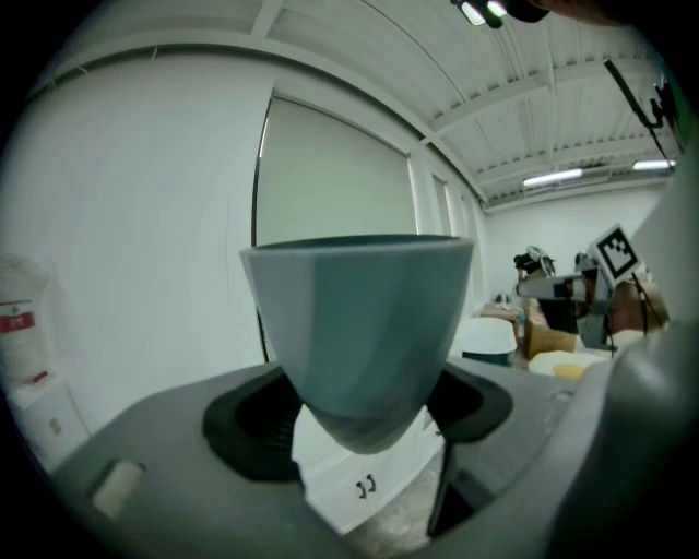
Prompt: Give me the range from the camera to pixel (229, 269). A rough figure will do. Say it as you would aloud.
Response: Sixty-four centimetres

Prompt: How far away does pixel (426, 212) sit from the point where this was shot? A rough figure will do. Say it as you would aloud.
Response: One hundred seventy-five centimetres

Prompt: Which one is more in the foreground, pixel (362, 157) or pixel (440, 161)?
Response: Pixel (362, 157)

Prompt: How far back from the lens is pixel (441, 146)? A rough figure will do. Say it as you would aloud.
Response: One hundred eighty centimetres

Prompt: Determine whether pixel (351, 150) or pixel (300, 216) is closer to the camera.
Response: Pixel (300, 216)

